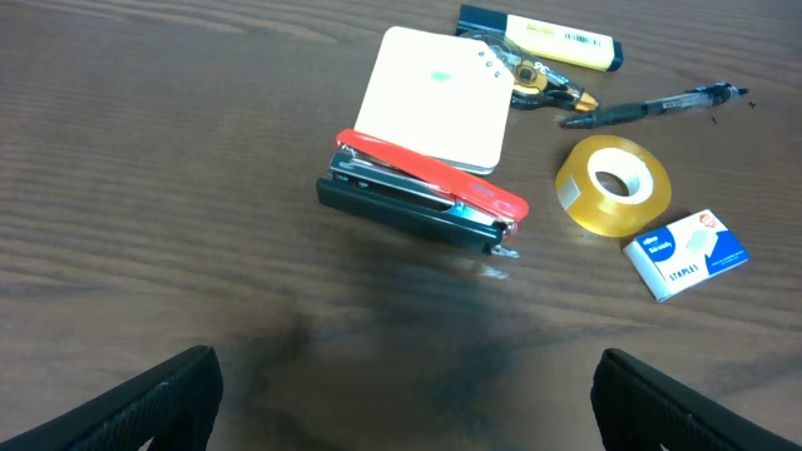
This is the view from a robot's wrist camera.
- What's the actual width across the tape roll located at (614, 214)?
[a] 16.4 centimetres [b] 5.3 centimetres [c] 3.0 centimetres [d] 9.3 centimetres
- b
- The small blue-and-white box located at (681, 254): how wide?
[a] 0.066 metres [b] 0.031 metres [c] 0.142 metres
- b
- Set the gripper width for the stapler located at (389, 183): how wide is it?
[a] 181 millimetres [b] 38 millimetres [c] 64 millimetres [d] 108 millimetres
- b
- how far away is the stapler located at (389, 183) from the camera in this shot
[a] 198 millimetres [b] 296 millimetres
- a
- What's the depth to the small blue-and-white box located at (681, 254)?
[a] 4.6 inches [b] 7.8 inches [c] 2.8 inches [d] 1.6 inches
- b
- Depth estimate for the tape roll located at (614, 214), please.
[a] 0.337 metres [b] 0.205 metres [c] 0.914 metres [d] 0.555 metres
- b
